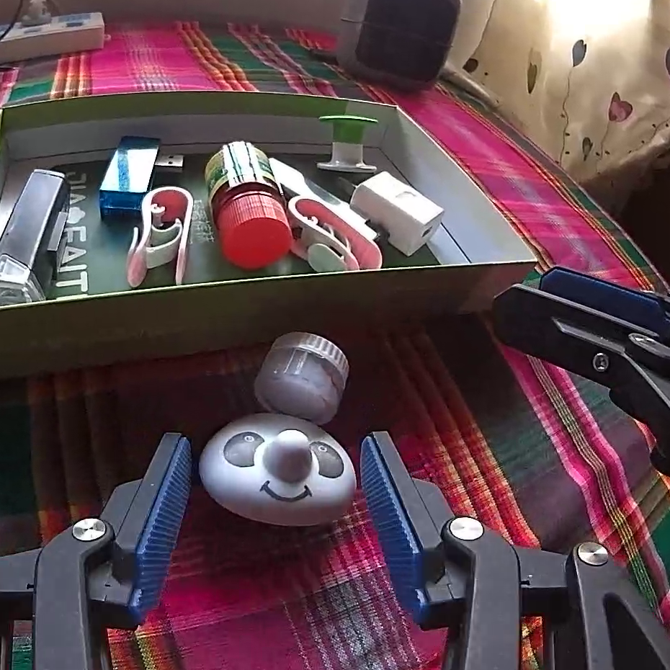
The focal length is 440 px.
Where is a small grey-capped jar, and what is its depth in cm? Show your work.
Position in the image: (303, 375)
Opposite edges: (261, 365), (345, 387)
Apparent size = √((345 - 261)² + (387 - 365)²) = 87 px
Real size ≈ 2.7 cm
Depth = focal length × real size / apparent size = 440 × 2.7 / 87 = 13.7 cm
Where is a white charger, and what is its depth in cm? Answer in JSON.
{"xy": [398, 210], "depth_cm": 20.4}
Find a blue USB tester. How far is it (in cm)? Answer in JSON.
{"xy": [128, 184], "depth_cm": 18.3}
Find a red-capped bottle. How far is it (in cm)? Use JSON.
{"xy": [249, 204], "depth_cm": 16.7}
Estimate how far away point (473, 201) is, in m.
0.217
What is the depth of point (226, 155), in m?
0.187
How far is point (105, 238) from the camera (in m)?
0.181
